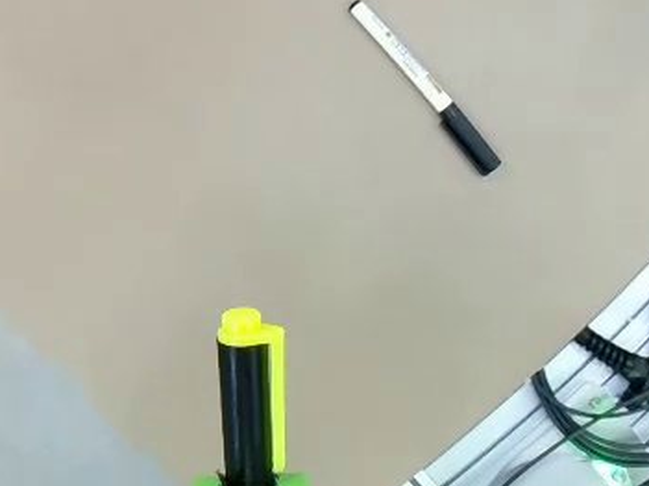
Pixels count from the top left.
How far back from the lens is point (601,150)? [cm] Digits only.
43.0

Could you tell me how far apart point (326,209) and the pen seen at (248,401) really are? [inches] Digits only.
12.0

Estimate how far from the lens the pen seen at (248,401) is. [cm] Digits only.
12.8

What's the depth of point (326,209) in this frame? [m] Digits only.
0.428

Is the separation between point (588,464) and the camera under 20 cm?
no

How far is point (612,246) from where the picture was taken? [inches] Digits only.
17.2

